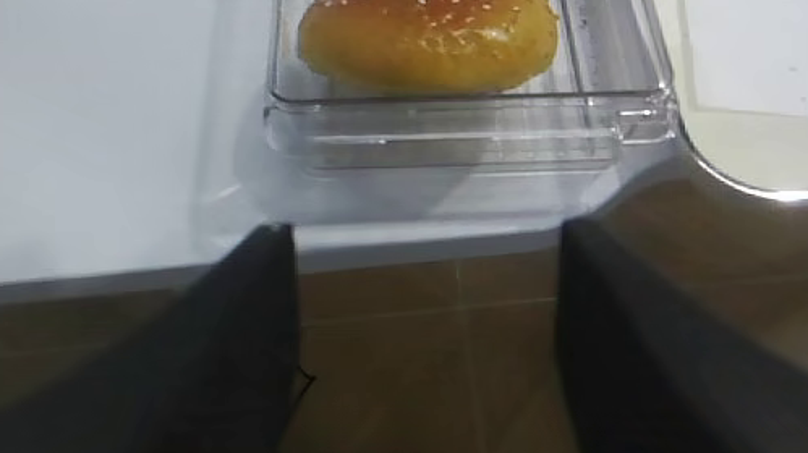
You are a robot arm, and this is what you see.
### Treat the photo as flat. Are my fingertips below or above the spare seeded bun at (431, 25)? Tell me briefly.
The fingertips appear below the spare seeded bun at (431, 25) in the photo.

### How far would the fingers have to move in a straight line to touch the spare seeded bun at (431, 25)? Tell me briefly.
Straight-line range from the fingertips to the spare seeded bun at (431, 25): 144 millimetres.

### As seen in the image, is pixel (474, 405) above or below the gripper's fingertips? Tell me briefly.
In the image, pixel (474, 405) is below the gripper's fingertips.

